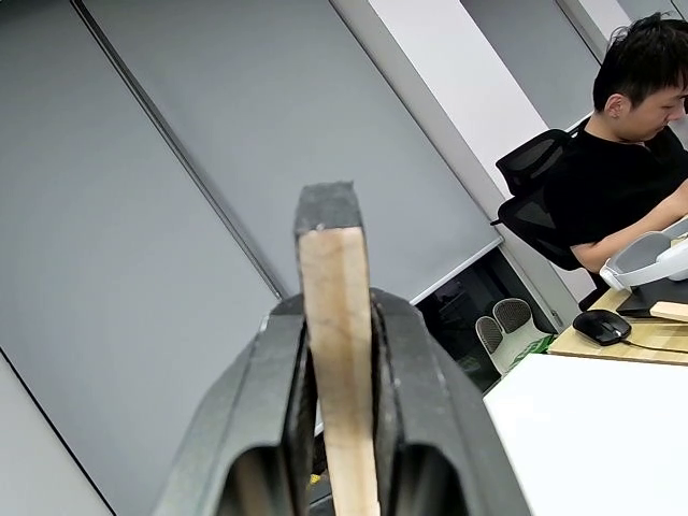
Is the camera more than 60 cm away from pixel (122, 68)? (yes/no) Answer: Yes
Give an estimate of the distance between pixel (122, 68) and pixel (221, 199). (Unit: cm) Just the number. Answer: 72.0
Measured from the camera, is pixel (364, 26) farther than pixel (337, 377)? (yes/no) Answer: Yes
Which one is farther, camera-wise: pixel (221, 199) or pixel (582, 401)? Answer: pixel (221, 199)
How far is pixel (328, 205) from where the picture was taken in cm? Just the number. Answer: 7.3
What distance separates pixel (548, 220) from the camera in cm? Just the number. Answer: 106.5
